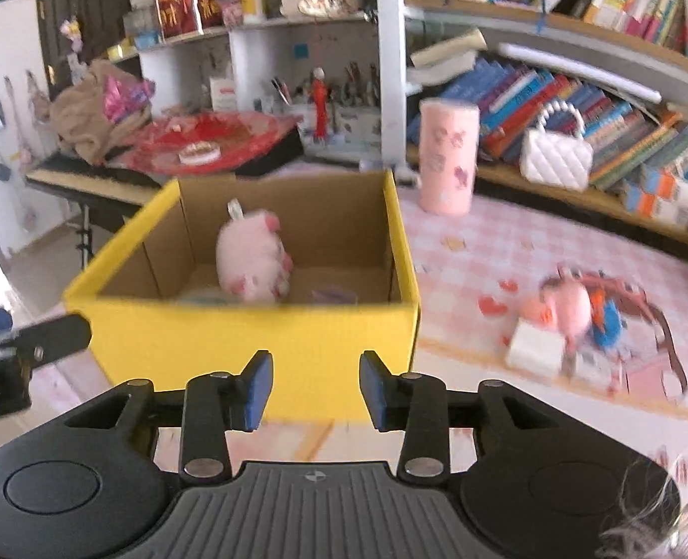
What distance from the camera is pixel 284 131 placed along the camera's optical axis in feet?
2.257

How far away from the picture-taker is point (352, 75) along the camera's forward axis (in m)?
0.795

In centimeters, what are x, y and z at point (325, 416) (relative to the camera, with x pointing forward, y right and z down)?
(26.4, -1.2, 10.1)

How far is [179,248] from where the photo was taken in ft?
1.274

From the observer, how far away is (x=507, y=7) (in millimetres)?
422

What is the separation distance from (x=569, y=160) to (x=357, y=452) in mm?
549

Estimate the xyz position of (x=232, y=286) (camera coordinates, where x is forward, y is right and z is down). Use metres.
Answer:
(0.336, -0.102, 0.007)

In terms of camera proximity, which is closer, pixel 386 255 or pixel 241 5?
pixel 386 255

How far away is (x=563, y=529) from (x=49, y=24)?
8.727 ft

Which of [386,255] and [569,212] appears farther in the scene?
[569,212]

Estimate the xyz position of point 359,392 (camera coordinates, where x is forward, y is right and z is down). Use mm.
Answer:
(245, 11, 76)

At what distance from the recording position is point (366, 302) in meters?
0.384

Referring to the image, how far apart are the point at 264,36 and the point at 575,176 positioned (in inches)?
30.71

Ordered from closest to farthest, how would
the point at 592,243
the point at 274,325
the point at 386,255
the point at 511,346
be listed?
the point at 274,325
the point at 511,346
the point at 386,255
the point at 592,243

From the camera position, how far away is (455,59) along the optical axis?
540mm

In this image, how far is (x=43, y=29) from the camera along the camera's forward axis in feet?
4.397

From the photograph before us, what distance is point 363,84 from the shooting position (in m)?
0.790

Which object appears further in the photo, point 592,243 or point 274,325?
point 592,243

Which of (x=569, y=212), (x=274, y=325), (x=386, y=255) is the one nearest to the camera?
(x=274, y=325)

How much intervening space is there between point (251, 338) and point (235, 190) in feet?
0.720

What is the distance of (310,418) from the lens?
0.268 metres

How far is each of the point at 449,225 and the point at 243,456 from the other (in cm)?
40.7

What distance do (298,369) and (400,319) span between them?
2.88 inches
